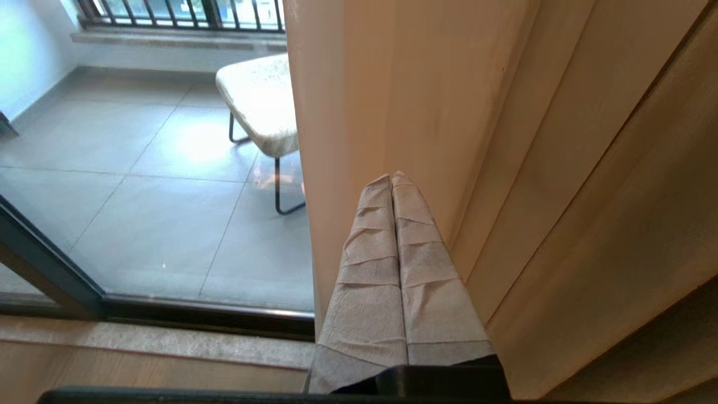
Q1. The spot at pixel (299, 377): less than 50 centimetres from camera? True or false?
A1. false

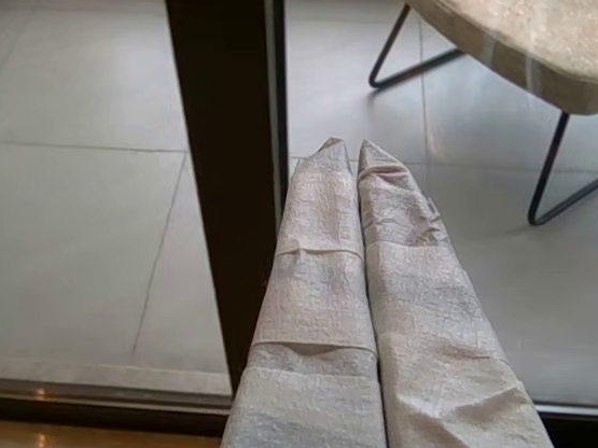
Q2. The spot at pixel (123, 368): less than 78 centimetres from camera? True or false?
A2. false

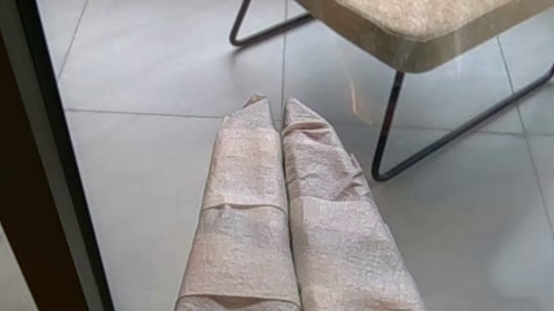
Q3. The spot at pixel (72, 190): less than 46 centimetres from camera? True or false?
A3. false

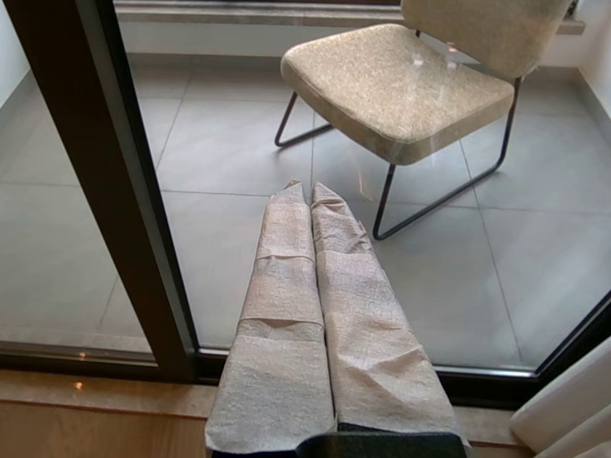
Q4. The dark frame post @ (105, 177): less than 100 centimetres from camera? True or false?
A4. true

